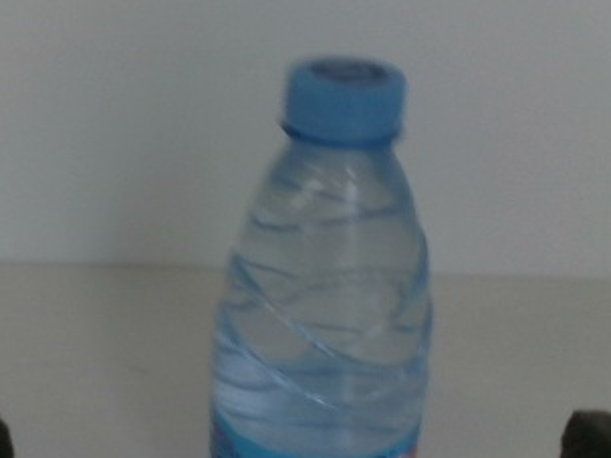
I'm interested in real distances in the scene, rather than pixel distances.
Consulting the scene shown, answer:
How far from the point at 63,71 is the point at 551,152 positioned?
9.21 inches

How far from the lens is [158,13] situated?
405mm

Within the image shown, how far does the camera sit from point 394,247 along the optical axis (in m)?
0.249

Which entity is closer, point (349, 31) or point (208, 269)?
point (349, 31)

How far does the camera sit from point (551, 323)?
0.451 metres

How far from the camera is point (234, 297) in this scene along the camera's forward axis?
10.28 inches

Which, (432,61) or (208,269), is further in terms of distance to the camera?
(208,269)

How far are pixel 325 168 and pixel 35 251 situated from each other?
0.269 m

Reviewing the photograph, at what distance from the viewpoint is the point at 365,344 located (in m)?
0.250

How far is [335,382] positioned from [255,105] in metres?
0.206

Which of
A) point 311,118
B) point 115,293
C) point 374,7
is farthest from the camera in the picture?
point 115,293

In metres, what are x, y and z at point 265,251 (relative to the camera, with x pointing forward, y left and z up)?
(0.248, 0.011, -0.006)

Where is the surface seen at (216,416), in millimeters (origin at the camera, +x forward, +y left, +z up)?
(274, 27, -57)

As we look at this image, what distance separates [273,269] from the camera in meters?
0.248

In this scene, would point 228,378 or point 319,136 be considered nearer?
point 319,136

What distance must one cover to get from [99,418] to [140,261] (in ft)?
0.401

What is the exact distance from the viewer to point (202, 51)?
0.414m

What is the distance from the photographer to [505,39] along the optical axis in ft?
1.378

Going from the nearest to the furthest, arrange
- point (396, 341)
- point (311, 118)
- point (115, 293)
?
1. point (311, 118)
2. point (396, 341)
3. point (115, 293)

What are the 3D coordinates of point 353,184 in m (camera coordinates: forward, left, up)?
(0.237, -0.012, 0.011)

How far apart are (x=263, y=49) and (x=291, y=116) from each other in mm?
191

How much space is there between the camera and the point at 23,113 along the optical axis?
1.393 ft

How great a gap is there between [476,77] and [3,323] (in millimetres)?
248
